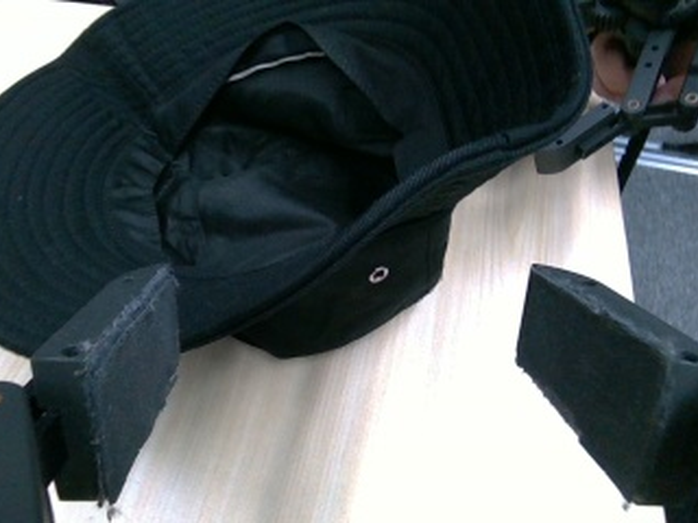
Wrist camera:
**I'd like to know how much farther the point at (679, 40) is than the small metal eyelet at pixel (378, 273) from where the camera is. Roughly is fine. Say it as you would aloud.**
seven centimetres

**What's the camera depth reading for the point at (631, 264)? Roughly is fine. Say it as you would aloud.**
one hundred eighteen centimetres

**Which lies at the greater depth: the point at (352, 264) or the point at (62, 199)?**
the point at (62, 199)

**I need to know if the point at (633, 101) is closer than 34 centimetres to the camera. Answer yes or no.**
yes

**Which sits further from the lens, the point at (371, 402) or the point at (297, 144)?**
the point at (297, 144)

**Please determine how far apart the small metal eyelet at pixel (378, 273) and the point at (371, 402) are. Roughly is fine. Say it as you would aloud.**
eight centimetres

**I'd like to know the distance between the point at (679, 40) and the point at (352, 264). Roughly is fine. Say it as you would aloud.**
twenty-two centimetres

